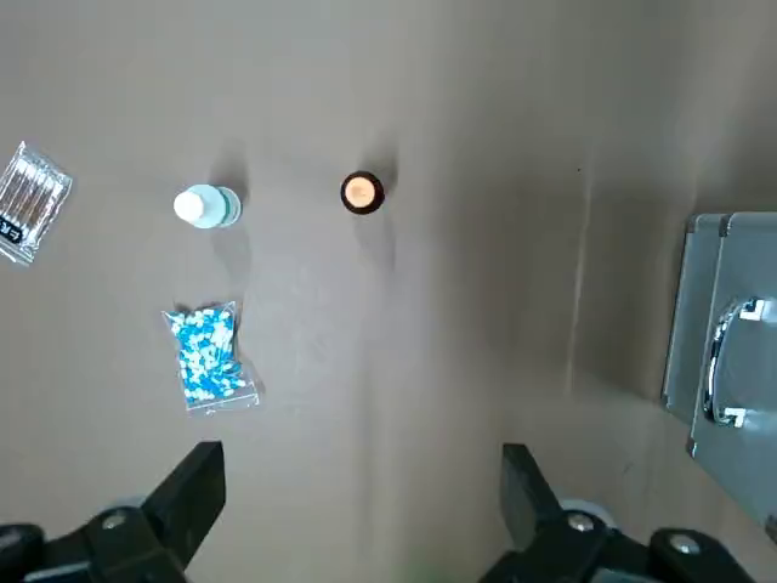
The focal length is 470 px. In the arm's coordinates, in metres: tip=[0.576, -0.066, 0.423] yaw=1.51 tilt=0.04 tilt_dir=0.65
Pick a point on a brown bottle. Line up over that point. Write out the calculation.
Brown bottle: pixel (362, 191)
Spot straight below the gripper: (380, 285)
Offset right in the picture ≈ -0.015 m
Offset up in the picture ≈ 0.104 m
Picture right, in the arm's axes = (cos(yaw), sin(yaw)) = (cos(1.51), sin(1.51)) = (0.061, 0.998)
Picture up, in the arm's axes = (-sin(yaw), cos(yaw)) = (-0.998, 0.061)
Move = offset right · picture right + offset up · picture up = -0.015 · (0.061, 0.998) + 0.104 · (-0.998, 0.061) = (-0.105, -0.009) m
Target = tip + move = (0.576, -0.066) + (-0.105, -0.009) = (0.471, -0.075) m
Distance to move = √((-0.105)² + (-0.009)²) = 0.105 m
Lined up already (within 0.02 m)? 0.105 ≥ 0.02, so no
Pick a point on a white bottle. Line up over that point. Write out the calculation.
White bottle: pixel (206, 207)
Spot straight below the gripper: (380, 285)
Offset right in the picture ≈ -0.172 m
Offset up in the picture ≈ 0.091 m
Picture right, in the arm's axes = (cos(yaw), sin(yaw)) = (cos(1.51), sin(1.51)) = (0.061, 0.998)
Picture up, in the arm's axes = (-sin(yaw), cos(yaw)) = (-0.998, 0.061)
Move = offset right · picture right + offset up · picture up = -0.172 · (0.061, 0.998) + 0.091 · (-0.998, 0.061) = (-0.101, -0.166) m
Target = tip + move = (0.576, -0.066) + (-0.101, -0.166) = (0.475, -0.232) m
Distance to move = √((-0.101)² + (-0.166)²) = 0.194 m
Lined up already (within 0.02 m)? 0.194 ≥ 0.02, so no
